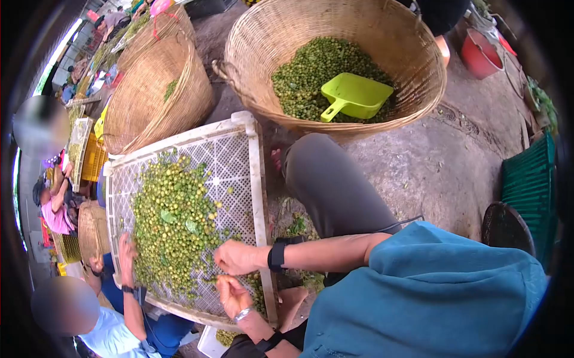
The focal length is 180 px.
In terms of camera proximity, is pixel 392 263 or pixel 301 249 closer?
pixel 392 263

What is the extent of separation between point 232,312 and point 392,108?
0.787m

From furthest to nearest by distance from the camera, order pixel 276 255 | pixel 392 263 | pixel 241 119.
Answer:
pixel 241 119 → pixel 276 255 → pixel 392 263

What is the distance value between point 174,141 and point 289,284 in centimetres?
68.8

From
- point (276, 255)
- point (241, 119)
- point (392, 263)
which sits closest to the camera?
point (392, 263)

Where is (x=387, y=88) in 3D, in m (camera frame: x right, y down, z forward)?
(0.387, -0.344, 0.575)

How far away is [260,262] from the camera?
1.004ft

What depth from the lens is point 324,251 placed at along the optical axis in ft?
0.926

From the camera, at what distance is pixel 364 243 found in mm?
259

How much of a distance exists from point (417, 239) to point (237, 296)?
0.381 metres

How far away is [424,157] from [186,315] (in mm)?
1092

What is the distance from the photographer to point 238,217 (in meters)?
0.451

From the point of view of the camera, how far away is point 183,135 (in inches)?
18.68

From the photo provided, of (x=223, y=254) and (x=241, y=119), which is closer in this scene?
(x=223, y=254)

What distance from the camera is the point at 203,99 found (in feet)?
2.228

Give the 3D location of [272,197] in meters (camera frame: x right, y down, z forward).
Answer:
(-0.064, 0.082, 0.767)

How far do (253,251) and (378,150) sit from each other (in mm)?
627

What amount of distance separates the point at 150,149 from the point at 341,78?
30.35 inches

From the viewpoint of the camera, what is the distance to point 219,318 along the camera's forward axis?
0.402 metres

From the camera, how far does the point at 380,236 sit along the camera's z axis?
257 mm

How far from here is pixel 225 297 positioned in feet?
1.038

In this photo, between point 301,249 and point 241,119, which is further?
point 241,119

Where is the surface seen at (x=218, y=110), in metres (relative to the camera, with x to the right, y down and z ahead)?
(-0.361, -0.349, 0.865)
